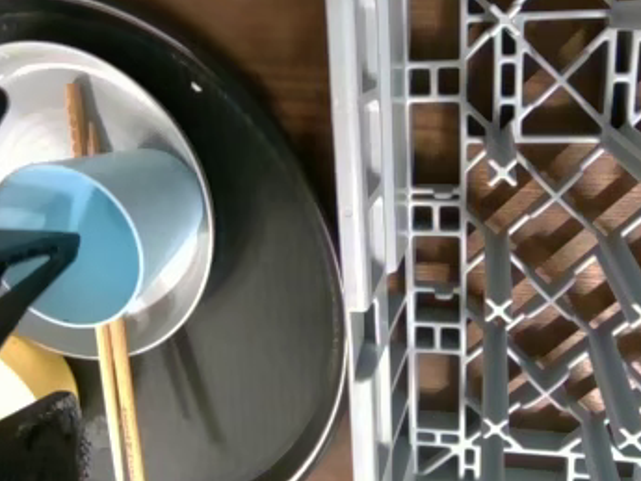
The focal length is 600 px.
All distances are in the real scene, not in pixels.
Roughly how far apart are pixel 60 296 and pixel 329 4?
7.41 inches

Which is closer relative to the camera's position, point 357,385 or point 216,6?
point 357,385

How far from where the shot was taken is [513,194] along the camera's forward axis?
0.985 ft

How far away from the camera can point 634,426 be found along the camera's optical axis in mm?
231

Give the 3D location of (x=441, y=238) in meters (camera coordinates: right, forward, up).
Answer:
(0.065, 0.320, 0.001)

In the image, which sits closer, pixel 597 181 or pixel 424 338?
pixel 597 181

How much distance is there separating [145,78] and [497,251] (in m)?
0.207

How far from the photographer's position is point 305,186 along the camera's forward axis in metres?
0.315

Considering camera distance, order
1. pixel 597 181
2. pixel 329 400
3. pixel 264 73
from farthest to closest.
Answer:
pixel 329 400 > pixel 264 73 > pixel 597 181

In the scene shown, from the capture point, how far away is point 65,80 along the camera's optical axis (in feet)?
1.123

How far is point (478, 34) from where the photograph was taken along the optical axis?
27.8cm

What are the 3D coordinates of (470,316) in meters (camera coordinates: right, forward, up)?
(0.081, 0.322, -0.041)

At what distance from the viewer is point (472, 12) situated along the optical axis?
10.82 inches

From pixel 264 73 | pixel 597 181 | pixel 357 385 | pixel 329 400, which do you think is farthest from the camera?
pixel 329 400

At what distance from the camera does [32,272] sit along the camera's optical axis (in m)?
0.264

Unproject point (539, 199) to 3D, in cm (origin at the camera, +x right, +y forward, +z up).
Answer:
(11.1, 29.6, 2.1)

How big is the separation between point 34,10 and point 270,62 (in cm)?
13.0

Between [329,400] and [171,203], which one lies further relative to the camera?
[329,400]

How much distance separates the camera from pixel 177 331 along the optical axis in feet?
1.273

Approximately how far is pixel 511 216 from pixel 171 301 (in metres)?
0.205

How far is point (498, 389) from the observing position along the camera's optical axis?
0.289 metres

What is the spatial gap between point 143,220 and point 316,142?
98 millimetres

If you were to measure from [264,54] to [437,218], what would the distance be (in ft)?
0.411
